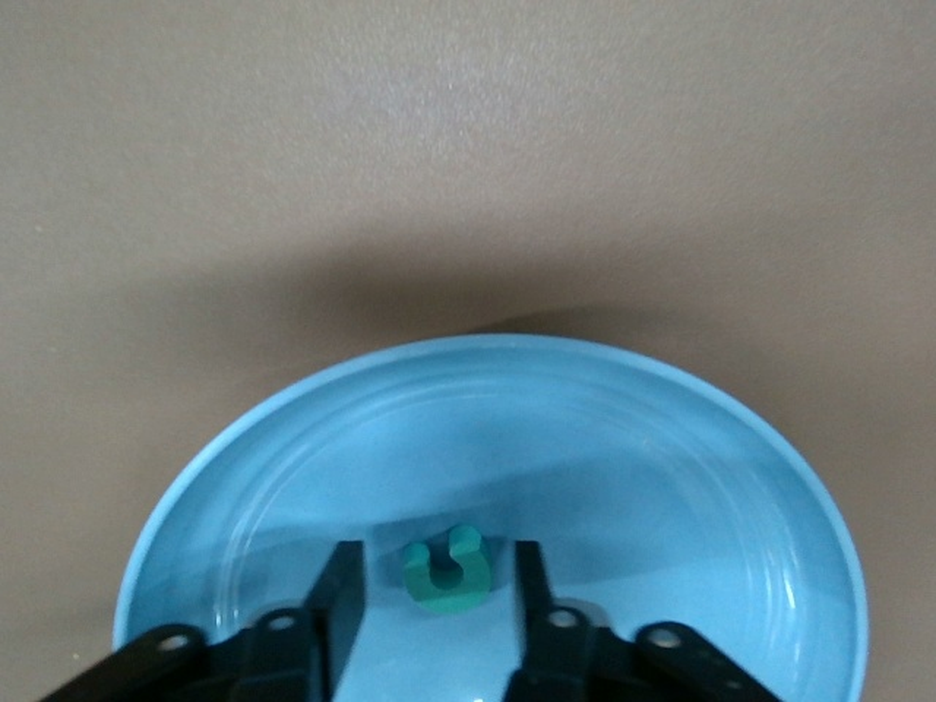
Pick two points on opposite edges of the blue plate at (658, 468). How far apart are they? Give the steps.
Physical size ~ 16.7 cm
Opposite edges: (151, 518), (841, 518)
Size in pixels = 841 - 151 = 690 px
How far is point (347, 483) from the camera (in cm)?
15.6
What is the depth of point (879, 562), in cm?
17.2
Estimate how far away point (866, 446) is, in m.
0.161
